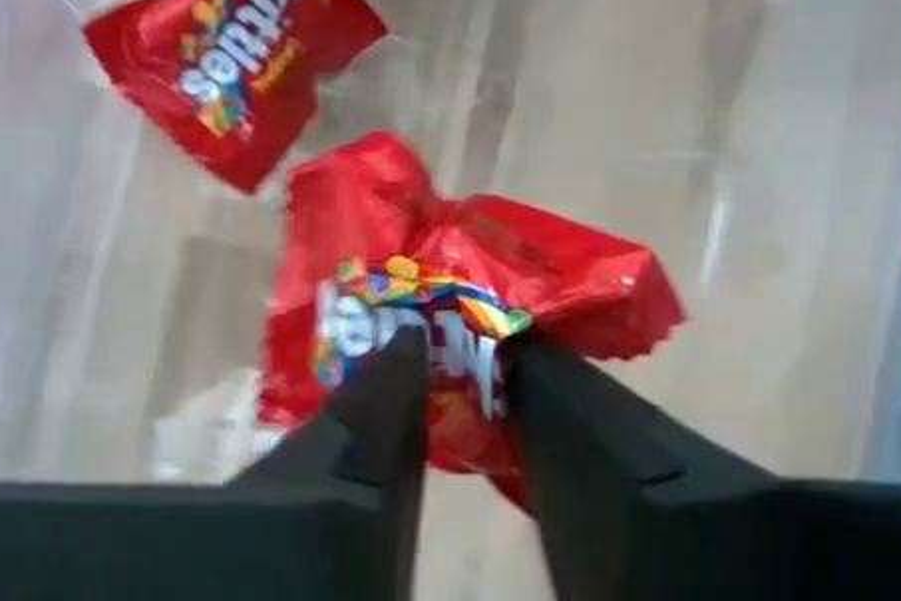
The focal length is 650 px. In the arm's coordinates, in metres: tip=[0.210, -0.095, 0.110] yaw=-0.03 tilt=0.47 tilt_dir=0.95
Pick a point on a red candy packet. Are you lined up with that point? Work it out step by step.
Red candy packet: pixel (462, 291)
Going straight down, the gripper lands at: (477, 361)
Gap right in the image ~ -0.007 m
Gap up in the image ~ 0.013 m
Image right, in the arm's axes = (cos(yaw), sin(yaw)) = (cos(-0.03), sin(-0.03)) = (1.000, -0.030)
Image up, in the arm's axes = (-sin(yaw), cos(yaw)) = (0.030, 1.000)
Move = gap right * image right + gap up * image up = -0.007 * (1.000, -0.030) + 0.013 * (0.030, 1.000) = (-0.007, 0.013) m
Goal = tip + move = (0.210, -0.095) + (-0.007, 0.013) = (0.203, -0.082) m
Length of the move = sqrt((-0.007)**2 + 0.013**2) = 0.015 m
Lined up (within 0.02 m)? 0.015 < 0.02, so yes
